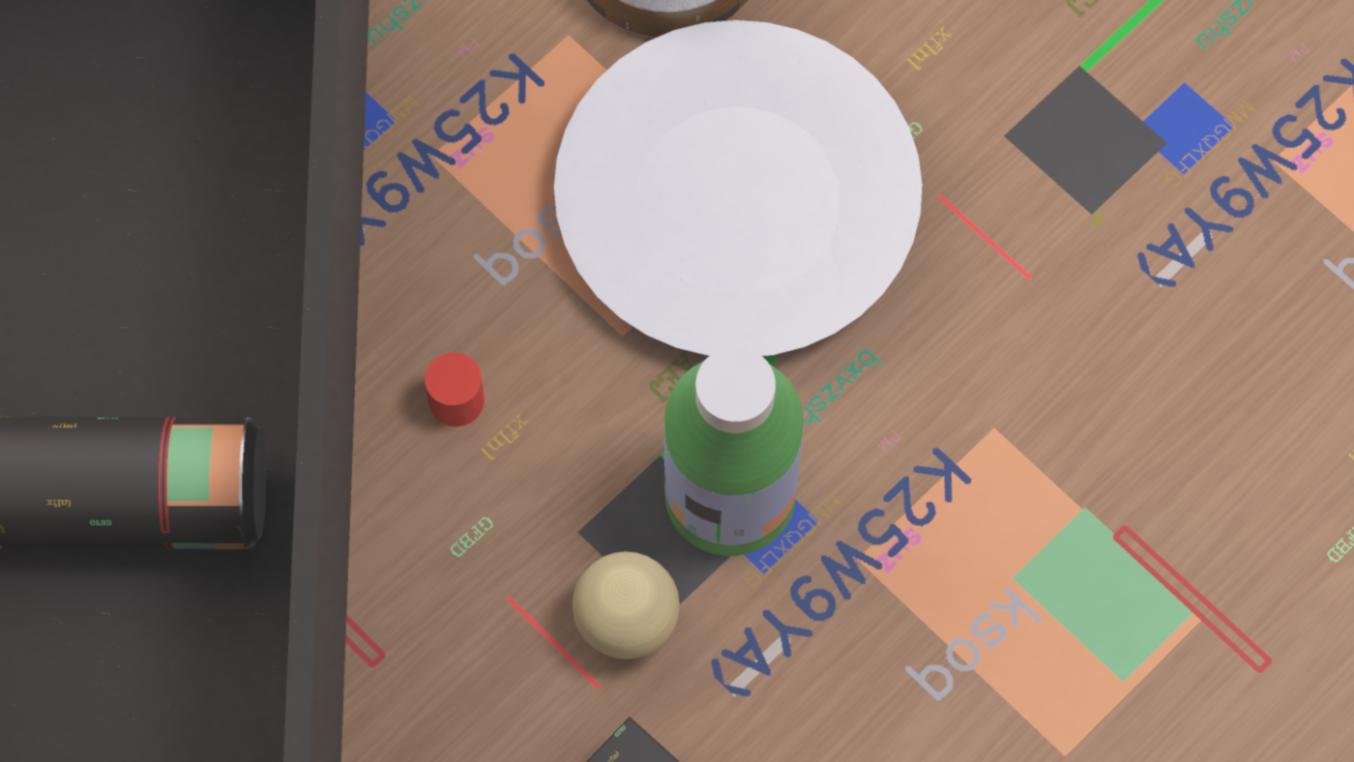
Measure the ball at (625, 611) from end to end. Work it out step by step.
Actual span ≈ 4.2 cm
Edges: (625, 552), (625, 659)
Span in the image = 659 − 552 = 107 px
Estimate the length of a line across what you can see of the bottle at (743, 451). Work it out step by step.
Actual span ≈ 5.2 cm
Edges: (664, 451), (800, 451)
Span in the image = 800 − 664 = 136 px
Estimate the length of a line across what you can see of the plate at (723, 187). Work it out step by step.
Actual span ≈ 15.4 cm
Edges: (554, 184), (921, 191)
Span in the image = √((921 − 554)² + (191 − 184)²) = 367 px
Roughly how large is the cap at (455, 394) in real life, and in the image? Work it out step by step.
Actual span ≈ 3.1 cm
Edges: (449, 353), (461, 426)
Span in the image = √((461 − 449)² + (426 − 353)²) = 74 px
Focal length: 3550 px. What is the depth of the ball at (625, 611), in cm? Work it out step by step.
Depth = focal length × actual span / span in the image = 3550 × 4.2 / 107 = 139.3 cm
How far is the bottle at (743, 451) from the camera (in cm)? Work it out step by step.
Depth = focal length × actual span / span in the image = 3550 × 5.2 / 136 = 135.7 cm
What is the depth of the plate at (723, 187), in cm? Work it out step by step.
Depth = focal length × actual span / span in the image = 3550 × 15.4 / 367 = 149.0 cm
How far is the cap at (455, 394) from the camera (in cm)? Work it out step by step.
Depth = focal length × actual span / span in the image = 3550 × 3.1 / 74 = 148.7 cm
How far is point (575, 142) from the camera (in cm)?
149.7
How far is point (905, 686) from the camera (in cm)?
143.2
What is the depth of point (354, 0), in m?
1.468
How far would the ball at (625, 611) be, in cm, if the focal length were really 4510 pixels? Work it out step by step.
Depth = focal length × actual span / span in the image = 4510 × 4.2 / 107 = 177.0 cm
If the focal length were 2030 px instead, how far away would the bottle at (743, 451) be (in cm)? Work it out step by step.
Depth = focal length × actual span / span in the image = 2030 × 5.2 / 136 = 77.6 cm
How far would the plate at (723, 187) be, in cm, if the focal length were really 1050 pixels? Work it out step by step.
Depth = focal length × actual span / span in the image = 1050 × 15.4 / 367 = 44.1 cm
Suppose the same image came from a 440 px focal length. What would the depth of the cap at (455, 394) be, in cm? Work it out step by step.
Depth = focal length × actual span / span in the image = 440 × 3.1 / 74 = 18.4 cm
